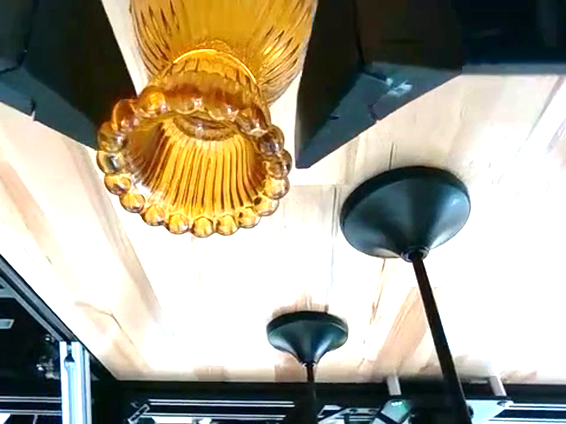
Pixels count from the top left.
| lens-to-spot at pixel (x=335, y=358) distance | 0.40 metres |
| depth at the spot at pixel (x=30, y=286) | 0.29 metres |
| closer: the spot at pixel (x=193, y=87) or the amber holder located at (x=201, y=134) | the spot at pixel (x=193, y=87) |
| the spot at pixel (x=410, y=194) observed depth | 0.21 metres |
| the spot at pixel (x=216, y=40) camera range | 0.09 metres |
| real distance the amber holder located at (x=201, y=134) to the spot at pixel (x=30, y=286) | 0.28 metres |
